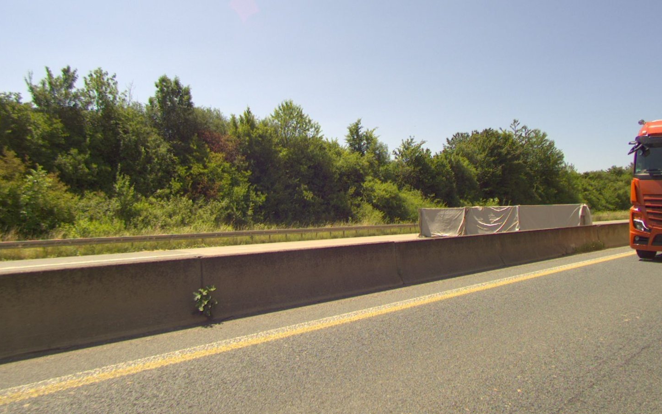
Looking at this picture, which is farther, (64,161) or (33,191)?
(64,161)

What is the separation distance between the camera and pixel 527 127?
74566 mm

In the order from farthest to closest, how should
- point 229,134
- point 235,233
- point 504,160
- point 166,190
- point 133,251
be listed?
point 504,160 → point 229,134 → point 166,190 → point 235,233 → point 133,251

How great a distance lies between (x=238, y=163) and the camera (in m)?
34.9

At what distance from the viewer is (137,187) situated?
2968cm

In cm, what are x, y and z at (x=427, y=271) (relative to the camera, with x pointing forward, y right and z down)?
(909, 187, 122)

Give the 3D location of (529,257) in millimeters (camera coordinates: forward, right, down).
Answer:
(12104, 5119, 1253)

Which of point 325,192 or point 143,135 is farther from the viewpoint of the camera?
point 325,192

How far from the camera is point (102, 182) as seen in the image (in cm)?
2887

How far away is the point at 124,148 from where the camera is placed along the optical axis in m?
31.1

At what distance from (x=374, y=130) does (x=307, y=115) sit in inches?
419

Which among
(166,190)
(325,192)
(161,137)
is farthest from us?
(325,192)

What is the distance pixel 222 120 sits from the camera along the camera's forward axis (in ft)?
126

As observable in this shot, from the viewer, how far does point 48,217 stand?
24320 millimetres

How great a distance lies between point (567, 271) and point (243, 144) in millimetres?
29246

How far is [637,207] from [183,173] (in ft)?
87.2

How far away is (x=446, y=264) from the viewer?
9670mm

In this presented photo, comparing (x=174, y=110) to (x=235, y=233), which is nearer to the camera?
(x=235, y=233)

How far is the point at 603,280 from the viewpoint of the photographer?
9.06 meters

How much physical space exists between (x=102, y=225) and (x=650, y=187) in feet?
77.7

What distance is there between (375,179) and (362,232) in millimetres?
10173

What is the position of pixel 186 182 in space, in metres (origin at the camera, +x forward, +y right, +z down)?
(31.50, -10.12, -1.65)

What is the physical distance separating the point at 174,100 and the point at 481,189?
42.1 m
